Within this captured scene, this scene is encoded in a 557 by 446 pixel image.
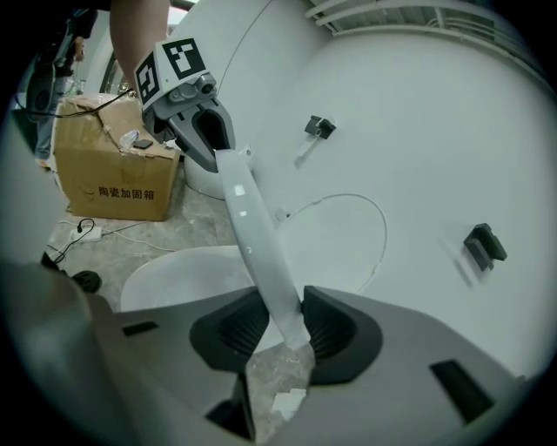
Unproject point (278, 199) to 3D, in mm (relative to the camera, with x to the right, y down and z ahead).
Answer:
(-18, -180, 1126)

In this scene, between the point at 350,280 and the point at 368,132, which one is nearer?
the point at 350,280

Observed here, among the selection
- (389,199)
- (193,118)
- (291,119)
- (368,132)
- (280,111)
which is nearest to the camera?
(193,118)

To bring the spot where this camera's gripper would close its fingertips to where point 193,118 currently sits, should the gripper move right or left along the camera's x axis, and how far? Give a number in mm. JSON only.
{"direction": "left", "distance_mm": 120}

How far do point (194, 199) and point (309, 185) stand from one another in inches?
41.86

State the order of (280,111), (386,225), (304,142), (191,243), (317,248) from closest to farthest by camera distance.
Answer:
(386,225) < (317,248) < (191,243) < (304,142) < (280,111)

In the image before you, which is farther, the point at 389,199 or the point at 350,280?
the point at 389,199

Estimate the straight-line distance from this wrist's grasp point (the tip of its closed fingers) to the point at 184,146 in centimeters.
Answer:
20.4

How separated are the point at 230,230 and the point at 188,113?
3.567 feet

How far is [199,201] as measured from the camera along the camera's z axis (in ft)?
3.797

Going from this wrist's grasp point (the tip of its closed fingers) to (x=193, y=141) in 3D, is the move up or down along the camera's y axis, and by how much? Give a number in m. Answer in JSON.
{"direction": "up", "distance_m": 0.162}

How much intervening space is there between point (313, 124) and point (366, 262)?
0.928m

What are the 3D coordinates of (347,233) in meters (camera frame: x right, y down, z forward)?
(0.211, 0.039, 0.388)

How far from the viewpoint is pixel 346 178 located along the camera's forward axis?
70.4 cm

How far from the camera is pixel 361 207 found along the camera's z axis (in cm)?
37.3

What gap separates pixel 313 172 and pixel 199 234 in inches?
38.02

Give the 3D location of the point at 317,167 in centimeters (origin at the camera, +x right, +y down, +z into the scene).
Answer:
(25.5, -37.3, 86.9)

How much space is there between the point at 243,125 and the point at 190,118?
5.592ft

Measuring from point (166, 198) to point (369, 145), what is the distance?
128.5 cm

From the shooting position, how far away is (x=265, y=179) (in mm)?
1335

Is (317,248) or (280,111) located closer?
(317,248)

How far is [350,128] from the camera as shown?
0.693 m

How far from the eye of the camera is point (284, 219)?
1051 mm

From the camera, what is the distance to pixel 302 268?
1.507 ft

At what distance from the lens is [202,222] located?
3.310 ft

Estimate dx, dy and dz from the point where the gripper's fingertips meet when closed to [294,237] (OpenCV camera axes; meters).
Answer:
(0.059, 0.011, 0.390)

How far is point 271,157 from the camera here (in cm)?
130.9
